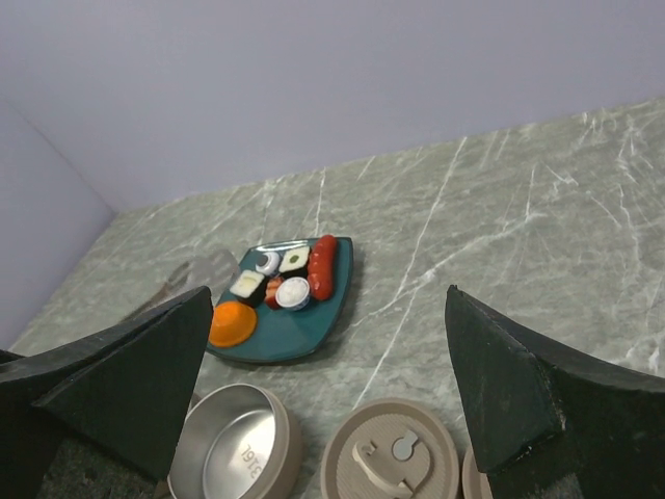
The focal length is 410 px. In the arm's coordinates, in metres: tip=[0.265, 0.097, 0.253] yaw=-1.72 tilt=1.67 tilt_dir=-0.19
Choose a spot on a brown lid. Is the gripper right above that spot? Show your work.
Brown lid: at (391, 451)
Spot straight below the gripper: (457, 485)
Offset right in the picture ≈ -0.049 m
Offset up in the picture ≈ 0.030 m
Picture right, in the arm's axes = (cos(yaw), sin(yaw)) = (cos(-1.72), sin(-1.72)) = (-0.149, -0.989)
Picture up, in the arm's axes = (-sin(yaw), cos(yaw)) = (0.989, -0.149)
Move = offset right × picture right + offset up × picture up = -0.049 × (-0.149, -0.989) + 0.030 × (0.989, -0.149) = (0.037, 0.044) m
New position = tip + move = (0.265, 0.097) + (0.037, 0.044) = (0.302, 0.141) m
Length of the move = √(0.037² + 0.044²) = 0.057 m
Lined up (within 0.02 m)? 0.057 ≥ 0.02, so no
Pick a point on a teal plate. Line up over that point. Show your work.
Teal plate: at (287, 335)
Spot straight below the gripper: (457, 485)
Offset right in the picture ≈ -0.163 m
Offset up in the picture ≈ 0.175 m
Picture right, in the arm's axes = (cos(yaw), sin(yaw)) = (cos(-1.72), sin(-1.72)) = (-0.149, -0.989)
Picture up, in the arm's axes = (-sin(yaw), cos(yaw)) = (0.989, -0.149)
Move = offset right × picture right + offset up × picture up = -0.163 × (-0.149, -0.989) + 0.175 × (0.989, -0.149) = (0.197, 0.135) m
New position = tip + move = (0.265, 0.097) + (0.197, 0.135) = (0.462, 0.232) m
Length of the move = √(0.197² + 0.135²) = 0.239 m
Lined up before moving (within 0.02 m)? 0.239 ≥ 0.02, so no
